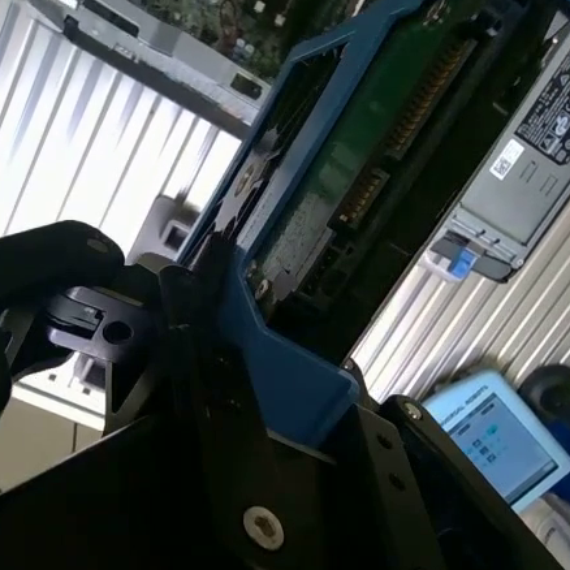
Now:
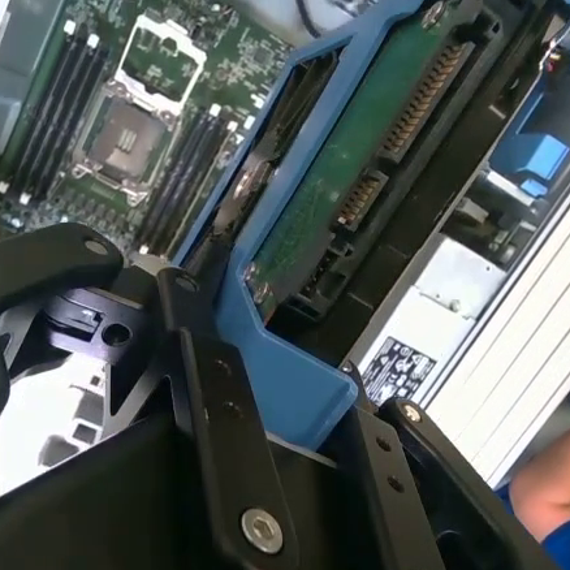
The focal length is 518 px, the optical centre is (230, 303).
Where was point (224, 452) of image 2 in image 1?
on the gripper
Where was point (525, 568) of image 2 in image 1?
on the gripper
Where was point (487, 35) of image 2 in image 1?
moved
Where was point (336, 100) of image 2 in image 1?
moved
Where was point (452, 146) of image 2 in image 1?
moved
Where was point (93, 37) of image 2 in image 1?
out of view
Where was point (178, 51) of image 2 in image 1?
out of view
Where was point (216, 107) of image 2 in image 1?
out of view
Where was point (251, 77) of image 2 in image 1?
out of view
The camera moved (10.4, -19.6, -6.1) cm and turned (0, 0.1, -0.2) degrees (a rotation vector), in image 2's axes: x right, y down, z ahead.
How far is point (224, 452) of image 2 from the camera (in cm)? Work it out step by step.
Match in image 1: it moves with the camera, so can't triangulate
Depth by eye ~ 7.5 cm
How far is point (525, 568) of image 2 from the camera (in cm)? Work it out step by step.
Match in image 1: it moves with the camera, so can't triangulate
Depth by eye ~ 8.8 cm
